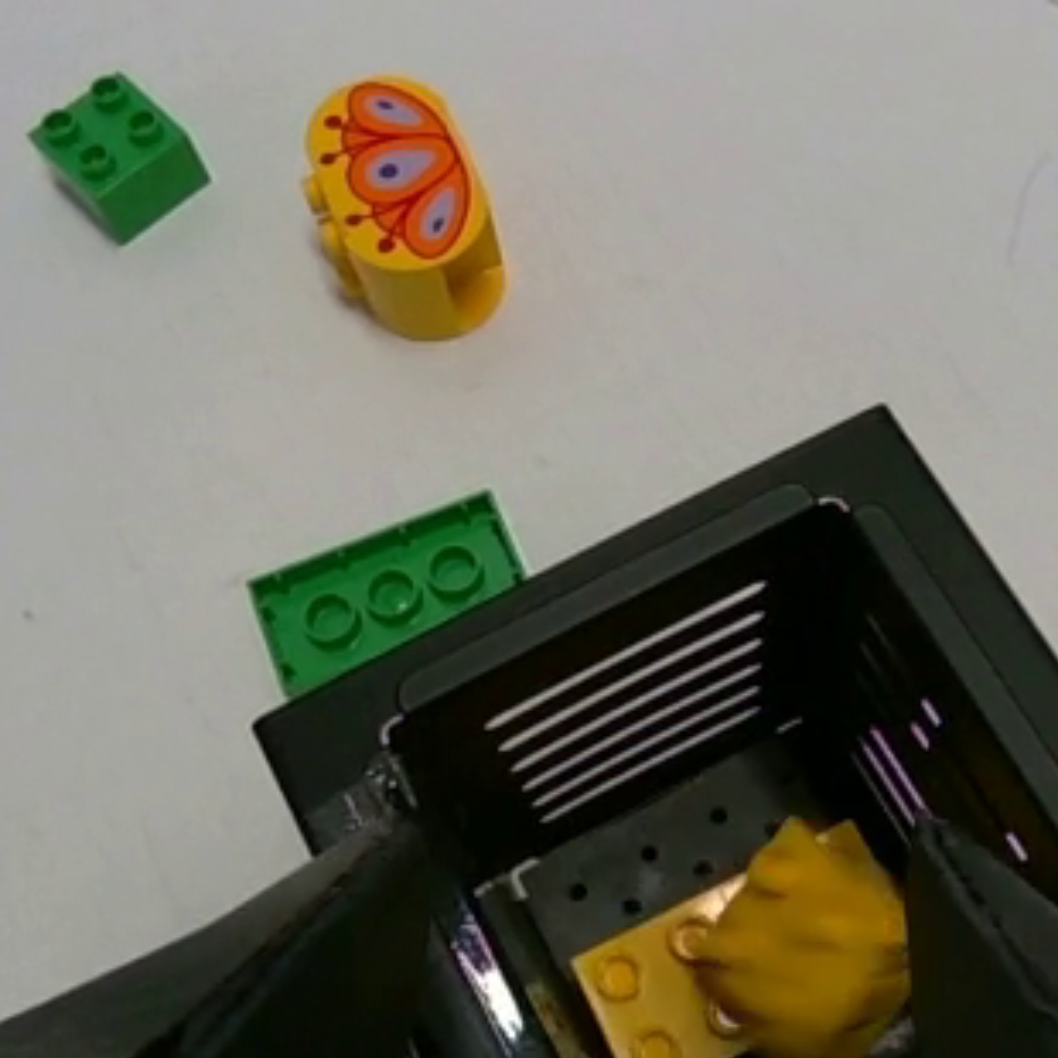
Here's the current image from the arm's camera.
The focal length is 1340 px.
(1) Pushing the green lego seen at column 110, row 145 away from the orange-yellow rounded lego seen at column 397, row 203: right or left, camera view?
Solution: Left
(2) If a gripper meant to grasp the leftmost of the green lego seen at column 110, row 145 or the orange-yellow rounded lego seen at column 397, row 203 in the image slipped onto the other one, which did it end up grasping?
Solution: The orange-yellow rounded lego
